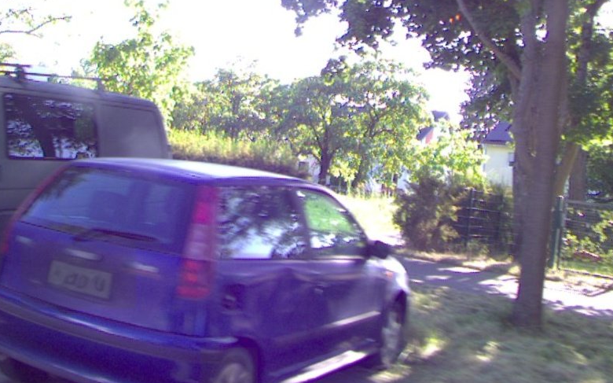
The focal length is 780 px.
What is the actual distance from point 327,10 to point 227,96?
134 feet

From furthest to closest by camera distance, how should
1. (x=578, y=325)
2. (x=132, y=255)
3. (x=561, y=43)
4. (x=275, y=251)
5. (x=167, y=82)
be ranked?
1. (x=167, y=82)
2. (x=578, y=325)
3. (x=561, y=43)
4. (x=275, y=251)
5. (x=132, y=255)

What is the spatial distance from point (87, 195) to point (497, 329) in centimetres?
505

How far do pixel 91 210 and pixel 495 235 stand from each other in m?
17.0

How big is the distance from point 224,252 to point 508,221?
17.7 meters

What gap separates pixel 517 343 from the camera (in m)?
7.40

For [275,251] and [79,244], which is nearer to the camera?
[79,244]

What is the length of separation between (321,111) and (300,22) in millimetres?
36664

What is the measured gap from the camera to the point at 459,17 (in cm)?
2003

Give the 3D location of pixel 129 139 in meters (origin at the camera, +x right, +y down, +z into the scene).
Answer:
(-1.76, -0.50, 7.55)

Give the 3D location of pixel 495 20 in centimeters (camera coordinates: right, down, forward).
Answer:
(436, -386, 1844)

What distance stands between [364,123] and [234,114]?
10403 millimetres

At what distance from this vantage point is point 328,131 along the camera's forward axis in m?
61.3

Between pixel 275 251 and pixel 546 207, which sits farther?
pixel 546 207

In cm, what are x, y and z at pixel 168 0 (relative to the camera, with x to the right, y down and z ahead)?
(-365, -485, 2008)

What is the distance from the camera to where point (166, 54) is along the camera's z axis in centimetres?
1946

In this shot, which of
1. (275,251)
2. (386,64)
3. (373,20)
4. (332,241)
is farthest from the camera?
(386,64)

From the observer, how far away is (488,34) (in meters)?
18.3

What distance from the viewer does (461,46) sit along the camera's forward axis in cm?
2038

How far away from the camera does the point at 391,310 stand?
241 inches

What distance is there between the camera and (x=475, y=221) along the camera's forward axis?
1892 cm

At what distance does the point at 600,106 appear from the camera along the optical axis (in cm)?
1677

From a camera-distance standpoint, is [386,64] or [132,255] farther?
[386,64]
